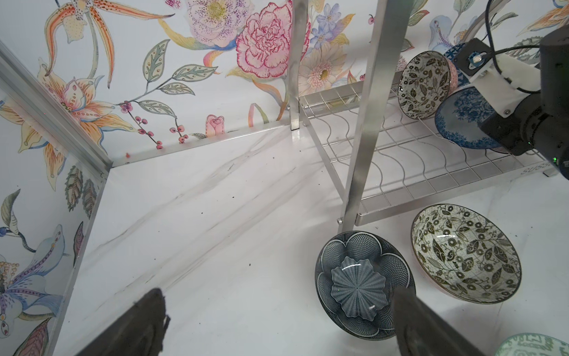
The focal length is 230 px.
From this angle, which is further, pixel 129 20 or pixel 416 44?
pixel 416 44

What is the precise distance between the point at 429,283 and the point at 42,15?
2.249 feet

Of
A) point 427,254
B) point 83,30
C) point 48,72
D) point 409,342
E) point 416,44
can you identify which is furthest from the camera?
point 416,44

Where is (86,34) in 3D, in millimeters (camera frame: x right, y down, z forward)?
(-334, -226, 371)

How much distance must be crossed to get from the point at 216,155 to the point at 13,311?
37.5 cm

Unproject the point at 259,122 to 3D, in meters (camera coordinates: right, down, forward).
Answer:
(-0.065, -0.133, 0.583)

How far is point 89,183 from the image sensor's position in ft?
1.689

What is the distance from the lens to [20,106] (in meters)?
0.385

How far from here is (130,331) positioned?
74mm

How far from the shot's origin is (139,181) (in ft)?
1.576

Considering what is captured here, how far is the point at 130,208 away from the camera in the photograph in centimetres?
44.2

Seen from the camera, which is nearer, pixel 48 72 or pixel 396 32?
pixel 396 32

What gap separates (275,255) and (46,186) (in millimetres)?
435

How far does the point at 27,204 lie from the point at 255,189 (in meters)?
0.380

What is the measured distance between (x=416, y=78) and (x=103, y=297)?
0.681 meters

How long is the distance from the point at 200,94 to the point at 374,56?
42.6 centimetres

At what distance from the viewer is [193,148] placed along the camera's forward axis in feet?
1.720

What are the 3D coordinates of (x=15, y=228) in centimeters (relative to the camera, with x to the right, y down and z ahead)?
(-41.9, 7.3, 35.1)

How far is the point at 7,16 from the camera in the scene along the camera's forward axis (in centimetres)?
33.0

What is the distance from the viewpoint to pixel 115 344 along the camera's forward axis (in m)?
0.068

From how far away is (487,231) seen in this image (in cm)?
31.3

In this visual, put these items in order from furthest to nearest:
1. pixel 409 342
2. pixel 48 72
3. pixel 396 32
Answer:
pixel 48 72
pixel 396 32
pixel 409 342

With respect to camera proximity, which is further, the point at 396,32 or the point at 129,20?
the point at 129,20
